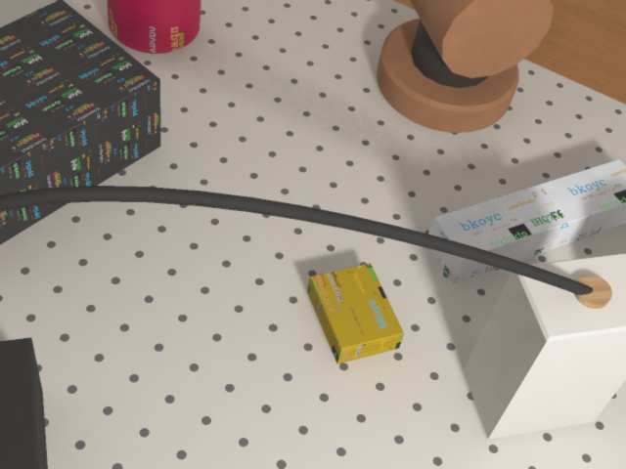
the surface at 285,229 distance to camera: 80.6 cm
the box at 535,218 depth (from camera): 80.0 cm
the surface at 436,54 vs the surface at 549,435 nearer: the surface at 549,435
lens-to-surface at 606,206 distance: 81.9 cm
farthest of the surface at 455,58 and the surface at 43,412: the surface at 455,58
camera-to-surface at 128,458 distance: 66.3 cm
